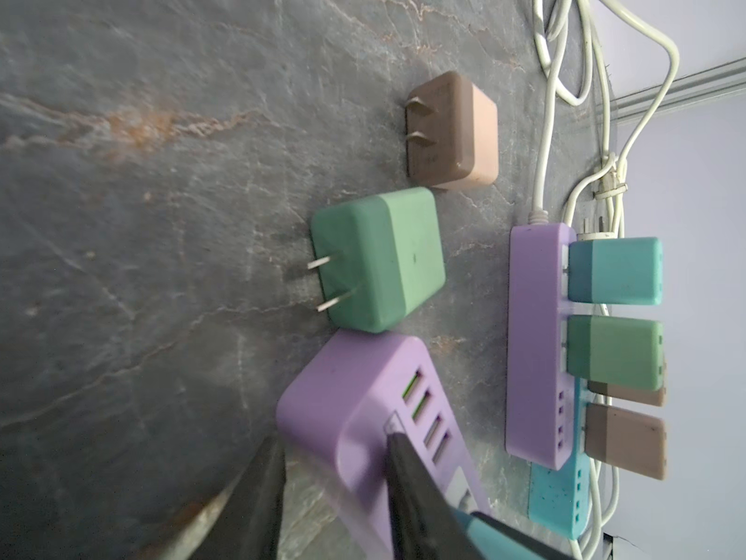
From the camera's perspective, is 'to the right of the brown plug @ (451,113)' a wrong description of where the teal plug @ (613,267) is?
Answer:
no
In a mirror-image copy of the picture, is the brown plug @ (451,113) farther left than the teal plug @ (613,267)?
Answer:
no
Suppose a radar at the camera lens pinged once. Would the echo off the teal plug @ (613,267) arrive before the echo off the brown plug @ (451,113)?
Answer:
no
